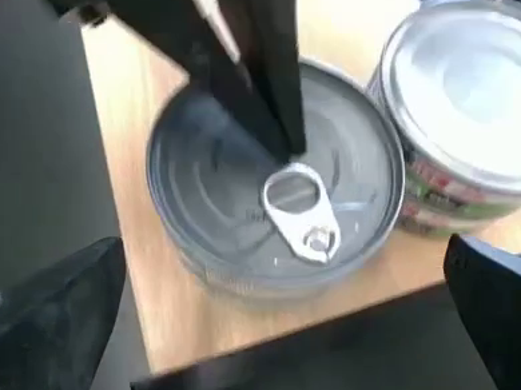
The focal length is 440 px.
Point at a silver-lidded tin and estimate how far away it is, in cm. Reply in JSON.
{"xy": [213, 170], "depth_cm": 14.6}
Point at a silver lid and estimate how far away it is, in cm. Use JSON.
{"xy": [494, 86], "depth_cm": 16.4}
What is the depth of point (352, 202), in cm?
14.4
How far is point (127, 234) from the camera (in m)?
0.20
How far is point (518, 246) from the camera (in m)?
0.20
